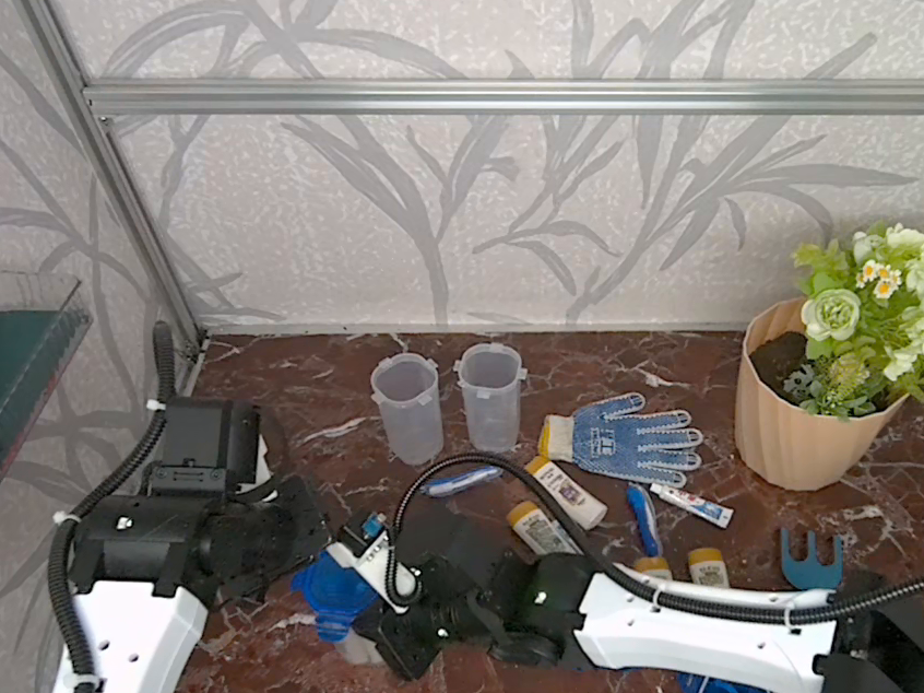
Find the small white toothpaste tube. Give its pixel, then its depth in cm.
(722, 517), 101.6 cm
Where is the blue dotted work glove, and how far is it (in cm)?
(656, 446), 108.9 cm
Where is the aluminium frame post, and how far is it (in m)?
(52, 42), 0.885 m
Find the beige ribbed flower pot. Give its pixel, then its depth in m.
(793, 446), 0.952 m
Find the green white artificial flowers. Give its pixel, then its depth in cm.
(891, 301), 85.6 cm
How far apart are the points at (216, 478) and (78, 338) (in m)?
0.35
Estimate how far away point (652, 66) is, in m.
0.96
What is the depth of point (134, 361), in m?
1.13
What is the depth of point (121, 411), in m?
1.09
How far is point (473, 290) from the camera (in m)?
1.22
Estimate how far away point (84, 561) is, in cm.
47.1
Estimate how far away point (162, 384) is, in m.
0.56
